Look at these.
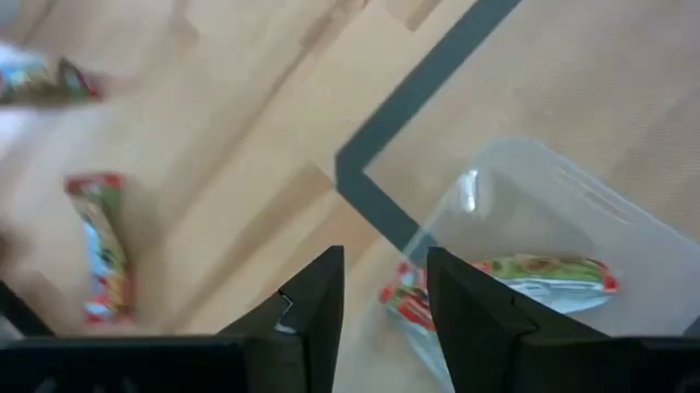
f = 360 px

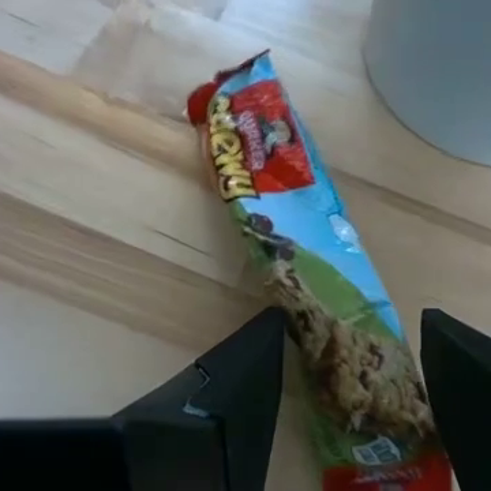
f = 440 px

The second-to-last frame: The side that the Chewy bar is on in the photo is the left.
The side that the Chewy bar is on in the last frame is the right.
